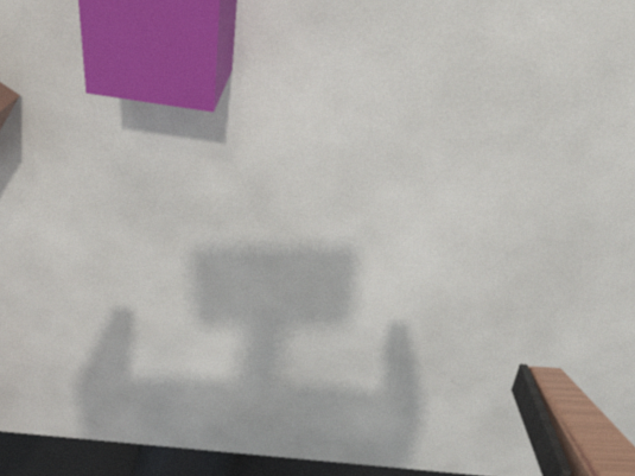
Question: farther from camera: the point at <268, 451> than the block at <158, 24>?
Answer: yes

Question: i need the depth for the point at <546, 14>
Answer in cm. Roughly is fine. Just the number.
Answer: 16

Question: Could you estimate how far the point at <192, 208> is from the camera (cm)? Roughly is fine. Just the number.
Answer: 20

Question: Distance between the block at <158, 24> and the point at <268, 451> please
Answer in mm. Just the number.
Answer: 220

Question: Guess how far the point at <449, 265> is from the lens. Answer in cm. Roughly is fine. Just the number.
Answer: 22

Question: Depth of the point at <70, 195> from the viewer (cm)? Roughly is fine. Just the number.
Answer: 20

